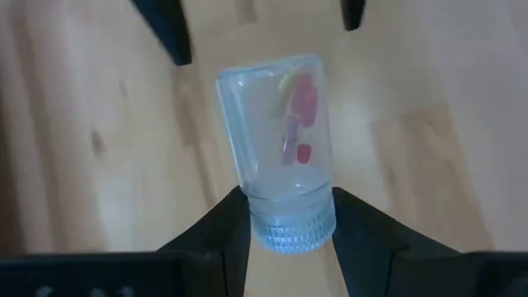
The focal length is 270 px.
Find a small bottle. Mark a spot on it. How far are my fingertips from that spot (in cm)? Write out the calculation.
Where the fingertips would meet: pixel (291, 197), depth ~ 11.0 cm
Small bottle: pixel (272, 93), depth ~ 7.6 cm
Ahead = object depth - fingertip depth = 7.6 - 11.0 = -3.4 cm
Right of the fingertips ~ -0.8 cm
Down from the fingertips ~ -3.5 cm
Distance = sqrt(ahead**2 + right**2 + down**2) = sqrt((-3.4)**2 + (-0.8)**2 + (-3.5)**2) = 4.9 cm
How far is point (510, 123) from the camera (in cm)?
13.9
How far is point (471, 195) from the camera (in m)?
0.14
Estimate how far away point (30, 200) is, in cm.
18.7
